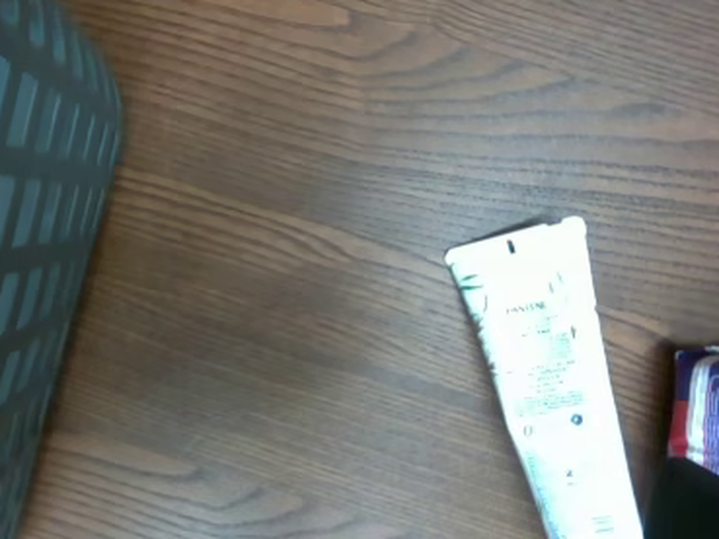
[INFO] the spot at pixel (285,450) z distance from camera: 15.0 in
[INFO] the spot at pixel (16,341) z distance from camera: 10.0 in
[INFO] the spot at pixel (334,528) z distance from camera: 15.1 in
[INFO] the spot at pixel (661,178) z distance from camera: 14.8 in
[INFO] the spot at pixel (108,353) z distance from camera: 14.7 in
